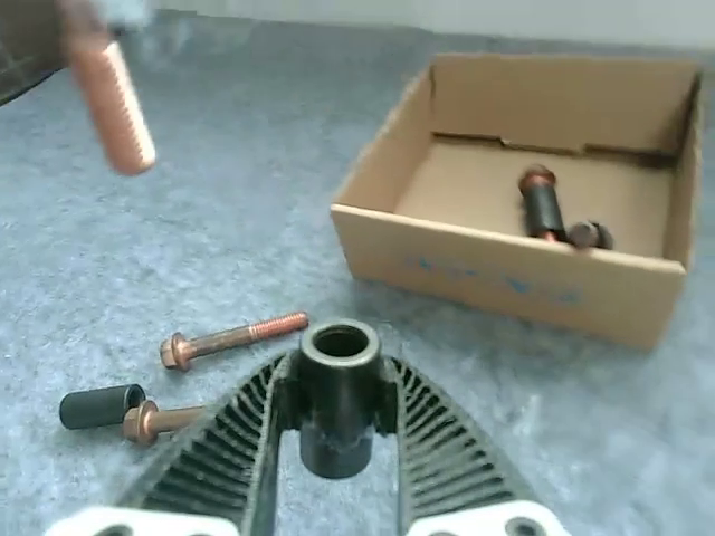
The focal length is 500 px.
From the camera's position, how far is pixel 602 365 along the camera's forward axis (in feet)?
0.716

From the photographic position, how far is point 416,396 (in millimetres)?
107

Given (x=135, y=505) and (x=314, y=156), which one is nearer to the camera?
(x=135, y=505)

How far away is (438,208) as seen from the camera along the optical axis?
30.4 cm

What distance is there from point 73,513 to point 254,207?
200 mm

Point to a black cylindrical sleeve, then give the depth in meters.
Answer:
(336, 419), 0.115 meters

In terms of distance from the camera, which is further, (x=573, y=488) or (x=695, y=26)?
(x=695, y=26)

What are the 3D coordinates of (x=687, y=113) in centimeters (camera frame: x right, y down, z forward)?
(17.1, -8.4, 27.3)

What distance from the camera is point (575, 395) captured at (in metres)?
0.211

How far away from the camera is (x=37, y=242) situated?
364 mm

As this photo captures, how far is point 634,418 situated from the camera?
201mm

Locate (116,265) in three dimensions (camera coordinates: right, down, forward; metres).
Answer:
(-0.165, -0.002, 0.328)

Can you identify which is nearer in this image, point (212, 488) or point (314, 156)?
point (212, 488)

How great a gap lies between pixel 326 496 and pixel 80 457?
123 millimetres

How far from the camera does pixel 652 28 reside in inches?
14.81

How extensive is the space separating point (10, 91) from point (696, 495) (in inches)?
27.93

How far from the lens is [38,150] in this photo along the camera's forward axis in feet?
1.529

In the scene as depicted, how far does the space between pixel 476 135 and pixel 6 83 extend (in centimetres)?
54.2

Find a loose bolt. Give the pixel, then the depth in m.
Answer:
[229, 338], 0.257 m
